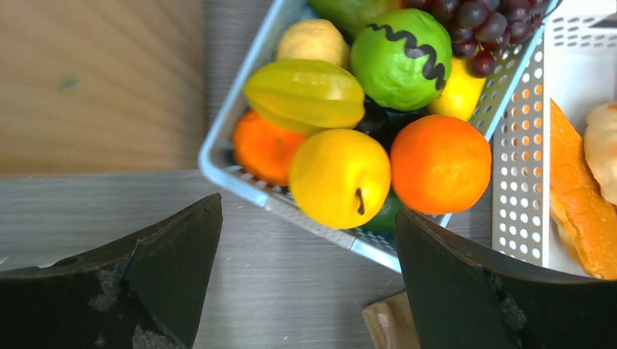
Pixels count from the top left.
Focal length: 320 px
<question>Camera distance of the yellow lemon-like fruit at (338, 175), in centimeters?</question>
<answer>22.2</answer>
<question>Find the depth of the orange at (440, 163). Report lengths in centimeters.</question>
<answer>21.9</answer>
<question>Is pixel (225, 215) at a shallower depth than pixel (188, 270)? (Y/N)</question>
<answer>N</answer>
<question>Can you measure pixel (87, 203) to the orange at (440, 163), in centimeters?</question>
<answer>34.6</answer>
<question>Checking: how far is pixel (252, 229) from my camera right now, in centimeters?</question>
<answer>34.1</answer>
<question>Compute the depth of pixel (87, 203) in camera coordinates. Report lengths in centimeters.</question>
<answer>32.9</answer>
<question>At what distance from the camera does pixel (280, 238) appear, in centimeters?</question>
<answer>34.3</answer>
